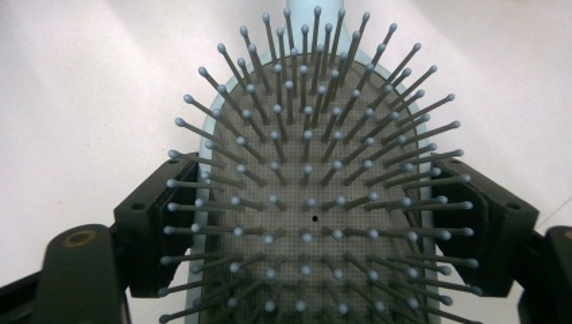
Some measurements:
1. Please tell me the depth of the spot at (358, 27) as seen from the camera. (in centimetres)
15.6
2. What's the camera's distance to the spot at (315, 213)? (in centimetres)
7.7
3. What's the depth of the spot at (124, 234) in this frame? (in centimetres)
6.4
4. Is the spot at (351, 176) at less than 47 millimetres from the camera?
No
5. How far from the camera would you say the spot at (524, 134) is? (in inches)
5.7
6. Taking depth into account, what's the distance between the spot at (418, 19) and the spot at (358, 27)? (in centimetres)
3.4
